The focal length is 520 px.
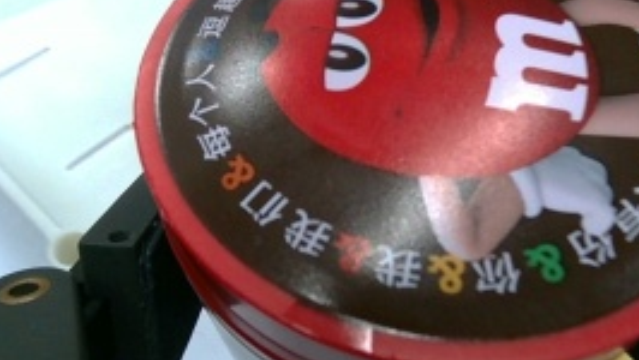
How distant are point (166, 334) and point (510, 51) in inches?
2.52

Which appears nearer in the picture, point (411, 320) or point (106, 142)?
point (411, 320)

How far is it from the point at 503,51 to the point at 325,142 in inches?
1.08

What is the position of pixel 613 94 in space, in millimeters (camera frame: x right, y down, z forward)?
(37, -11, 64)

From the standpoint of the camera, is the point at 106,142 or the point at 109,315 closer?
the point at 109,315

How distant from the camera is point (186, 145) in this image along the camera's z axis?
0.202ft

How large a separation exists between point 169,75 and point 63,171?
0.200 meters

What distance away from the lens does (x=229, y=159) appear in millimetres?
60

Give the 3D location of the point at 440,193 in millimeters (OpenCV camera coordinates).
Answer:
(13, 1, 58)

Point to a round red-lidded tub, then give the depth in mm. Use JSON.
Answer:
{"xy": [440, 126], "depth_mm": 62}

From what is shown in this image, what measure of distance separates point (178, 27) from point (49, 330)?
0.137 ft

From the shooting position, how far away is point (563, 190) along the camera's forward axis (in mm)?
58

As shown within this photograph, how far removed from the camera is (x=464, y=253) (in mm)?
54

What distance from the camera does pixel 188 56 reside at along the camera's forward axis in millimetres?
68

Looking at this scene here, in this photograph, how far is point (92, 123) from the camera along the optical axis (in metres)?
0.255

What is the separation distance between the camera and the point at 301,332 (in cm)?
5.1

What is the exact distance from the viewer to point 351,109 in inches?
2.48

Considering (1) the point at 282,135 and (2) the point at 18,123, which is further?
(2) the point at 18,123
